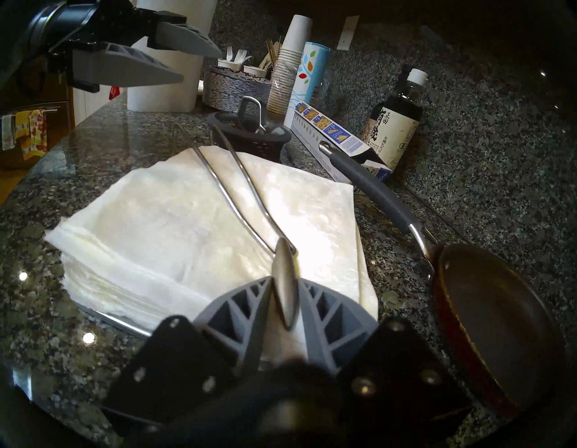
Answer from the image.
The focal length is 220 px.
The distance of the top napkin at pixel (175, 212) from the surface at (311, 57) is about 53.4 centimeters.
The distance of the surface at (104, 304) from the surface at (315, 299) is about 11.1 centimeters.
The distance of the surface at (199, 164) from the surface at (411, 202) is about 37.6 centimeters.
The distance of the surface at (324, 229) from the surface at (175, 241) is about 9.8 centimeters.
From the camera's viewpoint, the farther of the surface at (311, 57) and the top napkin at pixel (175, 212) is the surface at (311, 57).
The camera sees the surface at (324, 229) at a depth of 15.8 centimeters.
